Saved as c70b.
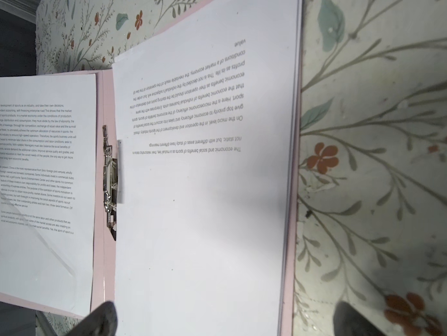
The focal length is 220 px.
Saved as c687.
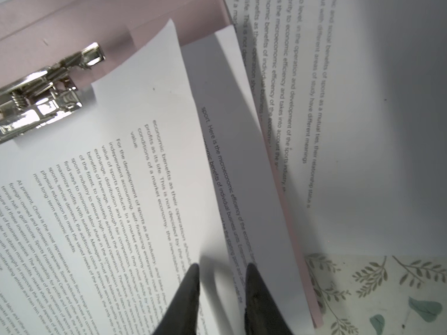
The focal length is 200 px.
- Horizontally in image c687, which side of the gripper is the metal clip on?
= left
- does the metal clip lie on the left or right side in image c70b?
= left
